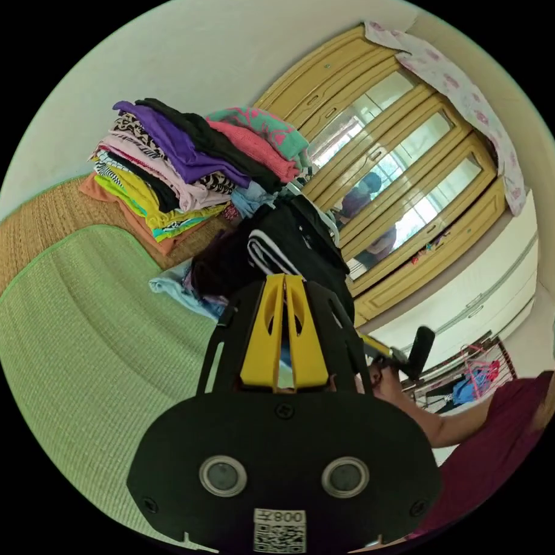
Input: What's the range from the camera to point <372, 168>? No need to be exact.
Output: Approximately 1.4 meters.
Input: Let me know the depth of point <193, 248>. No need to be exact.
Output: Approximately 0.7 meters.
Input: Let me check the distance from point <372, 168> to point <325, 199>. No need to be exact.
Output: Estimated: 0.6 meters.
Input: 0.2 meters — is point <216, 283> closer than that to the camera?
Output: No
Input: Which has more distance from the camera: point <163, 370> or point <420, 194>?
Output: The more distant is point <420, 194>.
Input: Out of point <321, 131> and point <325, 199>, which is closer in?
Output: Pretty sure it's point <321, 131>.
